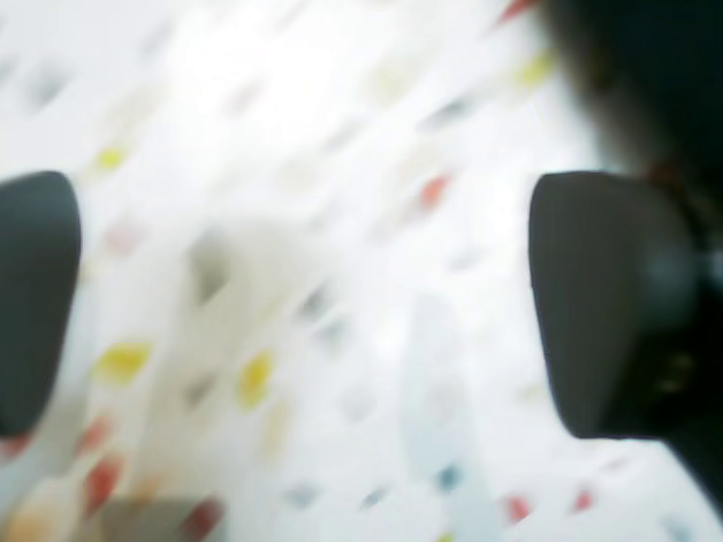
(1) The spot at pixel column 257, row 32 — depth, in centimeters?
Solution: 15.9 centimeters.
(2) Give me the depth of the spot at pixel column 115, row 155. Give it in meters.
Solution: 0.152 meters.
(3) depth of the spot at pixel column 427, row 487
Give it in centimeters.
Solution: 16.6 centimeters.
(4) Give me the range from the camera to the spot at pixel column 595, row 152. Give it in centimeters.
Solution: 17.6 centimeters.
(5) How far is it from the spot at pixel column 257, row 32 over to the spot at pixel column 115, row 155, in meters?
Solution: 0.048 meters.
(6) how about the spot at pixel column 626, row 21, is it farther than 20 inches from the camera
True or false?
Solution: False.
